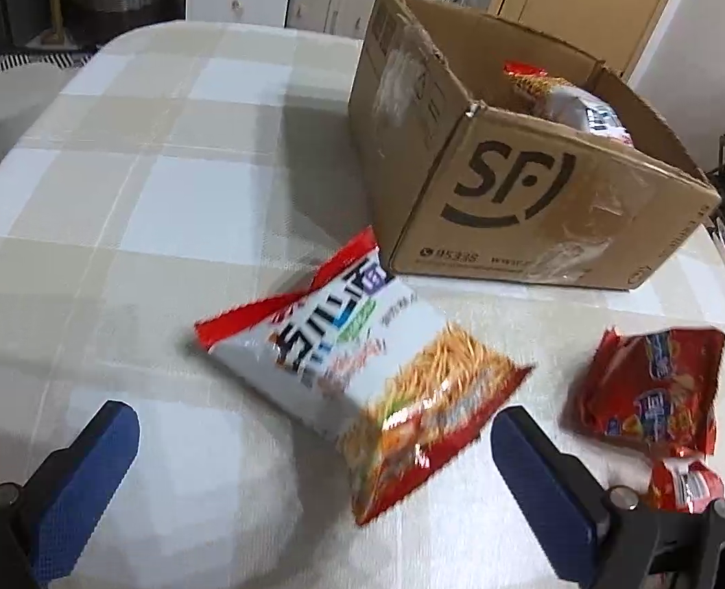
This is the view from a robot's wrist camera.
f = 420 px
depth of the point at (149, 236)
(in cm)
23.9
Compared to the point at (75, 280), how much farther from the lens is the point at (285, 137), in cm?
12.0
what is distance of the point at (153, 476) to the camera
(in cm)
16.7
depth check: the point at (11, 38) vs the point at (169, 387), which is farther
point at (11, 38)
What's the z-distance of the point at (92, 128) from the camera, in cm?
27.8
